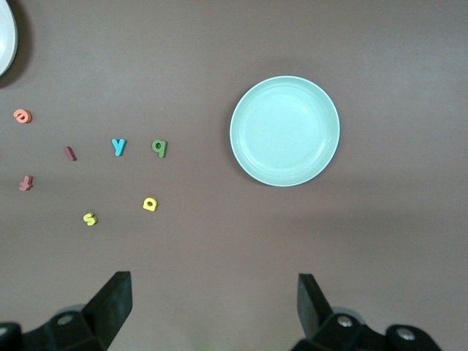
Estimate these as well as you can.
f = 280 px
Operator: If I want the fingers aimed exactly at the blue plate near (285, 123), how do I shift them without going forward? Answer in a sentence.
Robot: The offset is 10.7 cm right and 11.5 cm up.
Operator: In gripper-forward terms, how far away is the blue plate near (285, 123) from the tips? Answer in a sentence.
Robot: It's 37.9 cm.
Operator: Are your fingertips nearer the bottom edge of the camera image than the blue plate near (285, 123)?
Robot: Yes.
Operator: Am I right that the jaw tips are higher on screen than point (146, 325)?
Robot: Yes.
